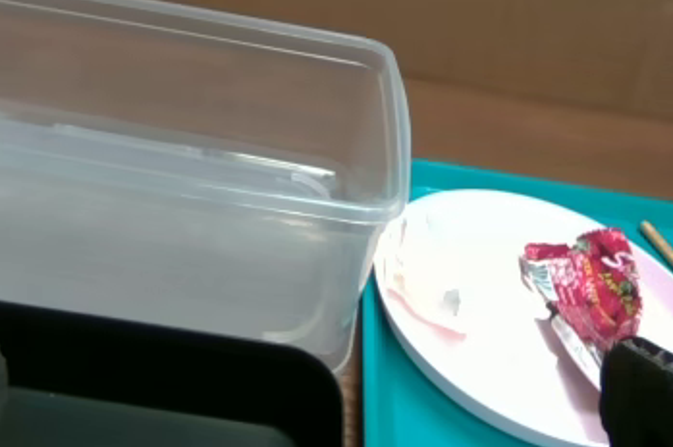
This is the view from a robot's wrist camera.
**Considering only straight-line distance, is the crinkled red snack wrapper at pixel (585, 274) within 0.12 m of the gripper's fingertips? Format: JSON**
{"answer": false}

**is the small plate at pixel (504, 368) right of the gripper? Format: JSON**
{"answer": true}

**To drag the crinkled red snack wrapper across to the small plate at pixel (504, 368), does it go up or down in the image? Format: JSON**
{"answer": "down"}

